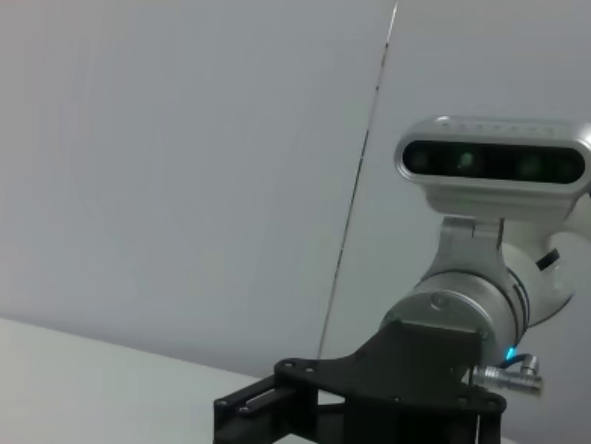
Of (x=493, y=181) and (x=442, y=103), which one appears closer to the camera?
(x=493, y=181)

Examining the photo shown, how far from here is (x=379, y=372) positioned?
1.185 feet

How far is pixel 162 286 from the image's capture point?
86.5 centimetres

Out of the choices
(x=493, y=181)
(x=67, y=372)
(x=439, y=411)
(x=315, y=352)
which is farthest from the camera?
(x=315, y=352)

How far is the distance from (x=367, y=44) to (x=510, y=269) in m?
0.39

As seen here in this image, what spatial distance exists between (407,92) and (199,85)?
7.29 inches

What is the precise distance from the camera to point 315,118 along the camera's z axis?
840mm

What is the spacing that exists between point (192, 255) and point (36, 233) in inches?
5.92

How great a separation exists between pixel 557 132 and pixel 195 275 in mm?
524

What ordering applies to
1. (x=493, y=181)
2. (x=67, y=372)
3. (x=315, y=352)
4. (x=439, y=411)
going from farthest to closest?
(x=315, y=352)
(x=67, y=372)
(x=493, y=181)
(x=439, y=411)

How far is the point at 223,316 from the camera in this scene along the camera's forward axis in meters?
0.87

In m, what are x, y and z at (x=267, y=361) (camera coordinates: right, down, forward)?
(-0.026, 0.134, 0.875)

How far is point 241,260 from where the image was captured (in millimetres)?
861

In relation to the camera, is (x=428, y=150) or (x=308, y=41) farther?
(x=308, y=41)

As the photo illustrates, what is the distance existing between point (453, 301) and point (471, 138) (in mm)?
77

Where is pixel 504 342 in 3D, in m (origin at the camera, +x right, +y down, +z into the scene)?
(0.094, 0.055, 0.426)

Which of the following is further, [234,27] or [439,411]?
[234,27]

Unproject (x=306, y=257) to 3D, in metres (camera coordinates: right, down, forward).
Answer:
(0.011, 0.033, 0.860)

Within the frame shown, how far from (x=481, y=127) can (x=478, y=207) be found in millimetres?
40

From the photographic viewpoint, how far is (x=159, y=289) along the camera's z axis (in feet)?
2.84

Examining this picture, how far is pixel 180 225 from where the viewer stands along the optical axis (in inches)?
33.71

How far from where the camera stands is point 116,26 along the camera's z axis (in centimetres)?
82.6

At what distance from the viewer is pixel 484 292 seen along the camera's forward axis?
0.43 meters
